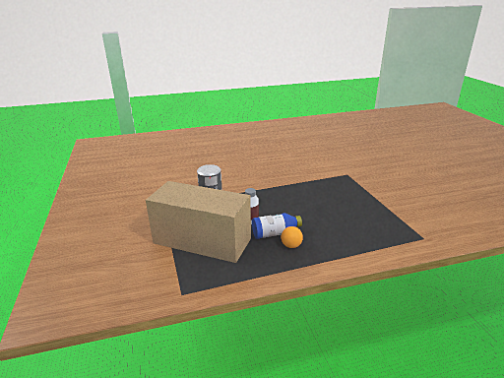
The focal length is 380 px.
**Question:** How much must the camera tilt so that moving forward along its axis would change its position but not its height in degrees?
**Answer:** 29

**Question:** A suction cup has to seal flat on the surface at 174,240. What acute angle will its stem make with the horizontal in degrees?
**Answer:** 0

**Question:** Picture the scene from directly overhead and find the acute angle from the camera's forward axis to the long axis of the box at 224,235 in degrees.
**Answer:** 69

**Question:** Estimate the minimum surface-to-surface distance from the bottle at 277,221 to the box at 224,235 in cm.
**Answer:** 1

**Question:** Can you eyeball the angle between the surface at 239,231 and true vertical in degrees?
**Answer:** 0

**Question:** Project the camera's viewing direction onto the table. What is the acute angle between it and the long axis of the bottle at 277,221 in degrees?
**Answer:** 76

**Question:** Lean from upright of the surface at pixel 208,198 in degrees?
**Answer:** 90

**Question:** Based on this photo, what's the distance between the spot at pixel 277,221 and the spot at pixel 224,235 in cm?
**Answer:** 17

